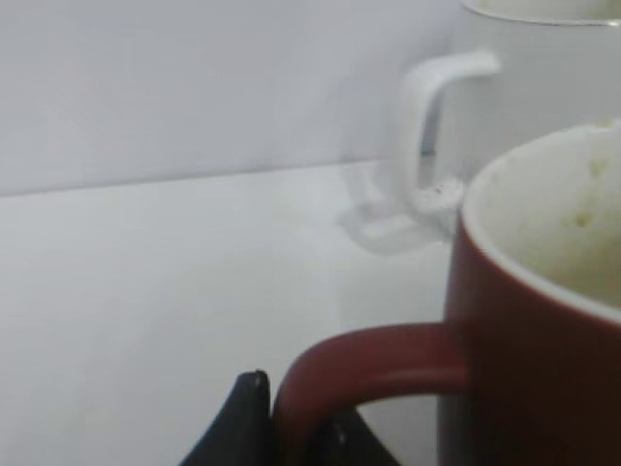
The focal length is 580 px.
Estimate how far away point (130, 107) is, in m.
0.27
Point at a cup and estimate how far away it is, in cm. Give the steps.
Position in the image: (535, 67)
Opposite edges: (397, 117), (610, 117)
Size in the image = 610 - 397 = 213 px
True size ≈ 6.2 cm
Depth = focal length * true size / size in the image = 580 * 6.2 / 213 = 16.9 cm
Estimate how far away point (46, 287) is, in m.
0.22
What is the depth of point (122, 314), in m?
0.21
